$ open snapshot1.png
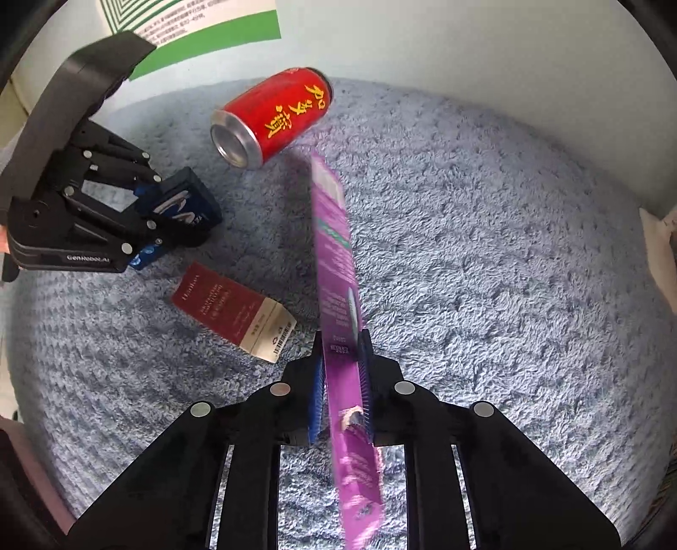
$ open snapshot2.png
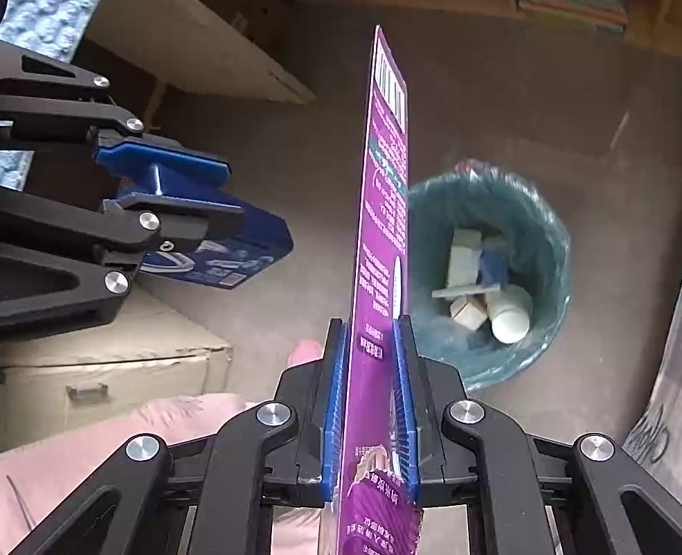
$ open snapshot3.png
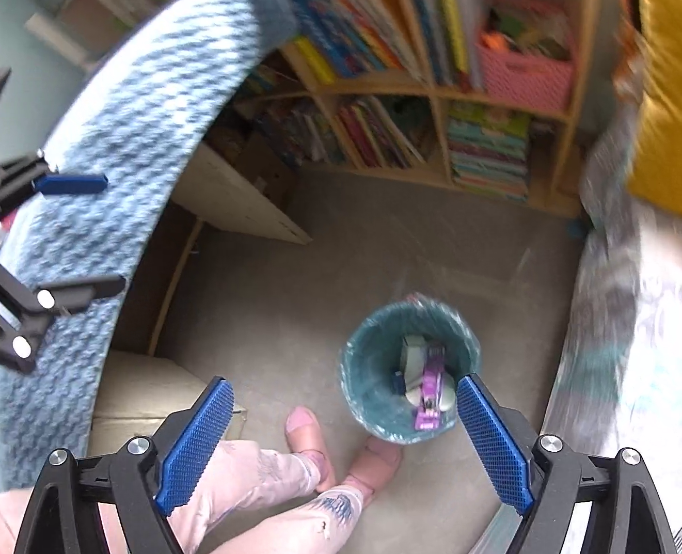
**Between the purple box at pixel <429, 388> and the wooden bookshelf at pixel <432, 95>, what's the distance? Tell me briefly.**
About 0.594 meters, straight-line.

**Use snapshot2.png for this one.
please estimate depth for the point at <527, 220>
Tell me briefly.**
About 0.455 meters from the camera.

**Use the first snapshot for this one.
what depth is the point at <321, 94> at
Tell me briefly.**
Around 0.194 meters.

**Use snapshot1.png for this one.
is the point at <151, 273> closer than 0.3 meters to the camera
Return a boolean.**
true

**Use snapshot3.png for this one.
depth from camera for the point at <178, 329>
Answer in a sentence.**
It's about 1.090 meters away.

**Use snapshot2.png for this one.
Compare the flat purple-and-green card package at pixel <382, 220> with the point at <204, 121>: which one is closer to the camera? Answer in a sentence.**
The flat purple-and-green card package at pixel <382, 220> is closer to the camera.

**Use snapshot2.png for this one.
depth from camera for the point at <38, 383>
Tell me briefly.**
0.486 meters from the camera.

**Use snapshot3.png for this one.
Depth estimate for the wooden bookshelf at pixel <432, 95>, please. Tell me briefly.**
Approximately 0.562 meters.

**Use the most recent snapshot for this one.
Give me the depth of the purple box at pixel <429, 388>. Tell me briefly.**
Close to 0.563 meters.

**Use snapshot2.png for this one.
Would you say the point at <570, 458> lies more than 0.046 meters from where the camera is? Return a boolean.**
true

